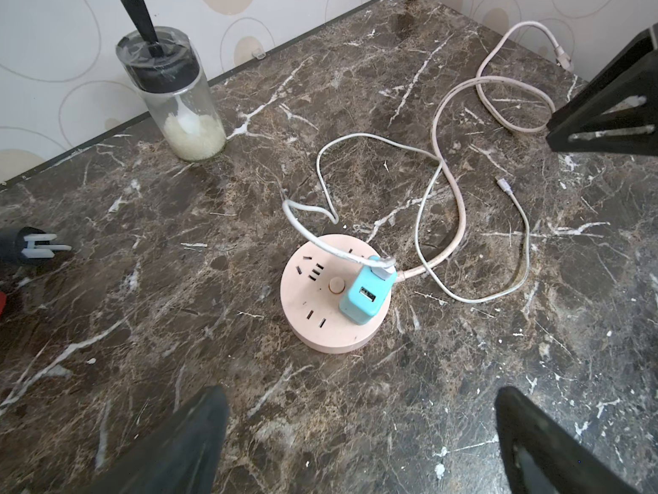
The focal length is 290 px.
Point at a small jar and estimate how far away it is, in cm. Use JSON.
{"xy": [168, 77], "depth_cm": 26.2}
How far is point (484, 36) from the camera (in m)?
0.538
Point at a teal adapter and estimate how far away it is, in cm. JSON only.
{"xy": [363, 298], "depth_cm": 20.4}
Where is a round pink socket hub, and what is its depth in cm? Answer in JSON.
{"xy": [318, 275], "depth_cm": 26.2}
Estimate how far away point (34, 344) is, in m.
0.241
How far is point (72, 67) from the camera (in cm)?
32.4
